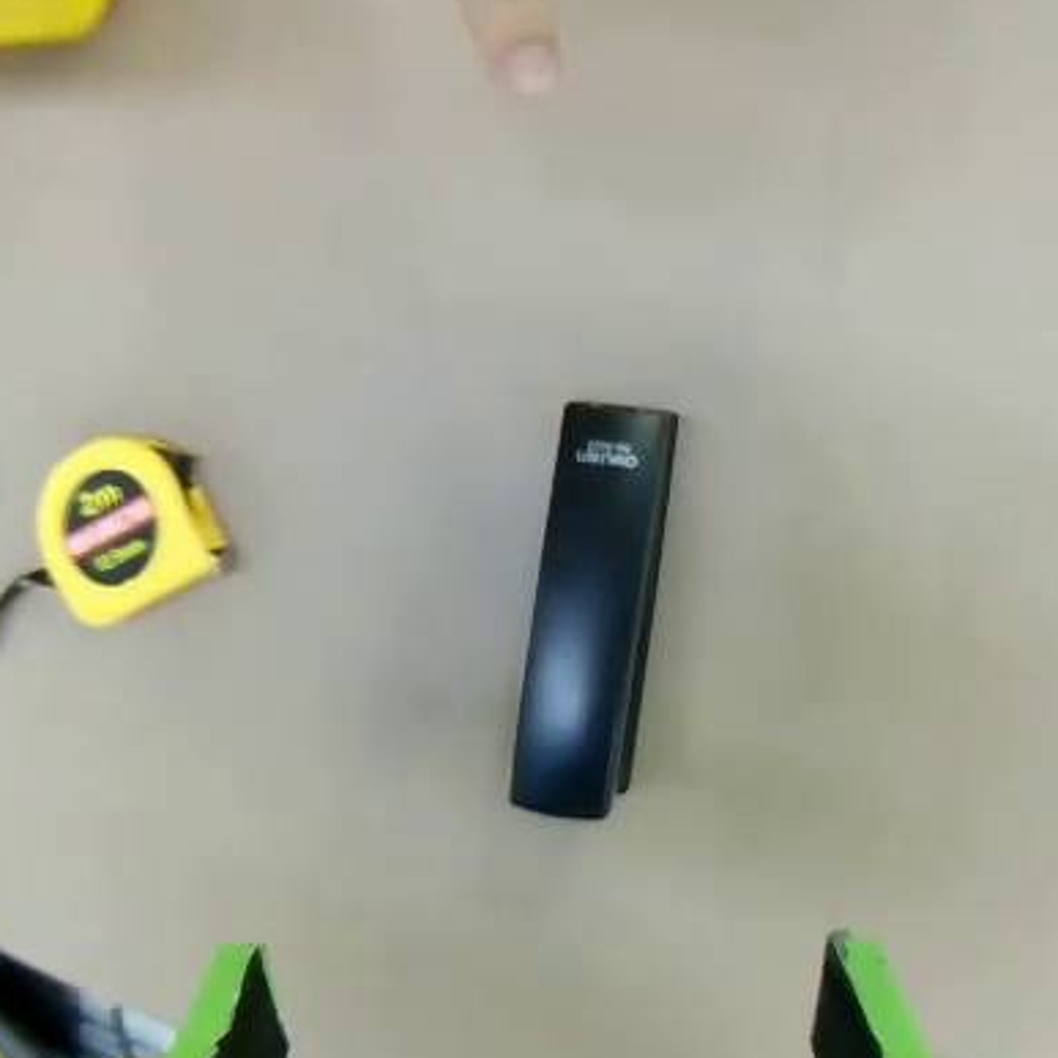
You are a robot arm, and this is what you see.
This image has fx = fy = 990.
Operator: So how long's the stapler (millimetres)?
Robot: 110 mm
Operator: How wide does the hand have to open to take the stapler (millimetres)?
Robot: 33 mm
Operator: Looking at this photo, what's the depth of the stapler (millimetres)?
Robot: 260 mm
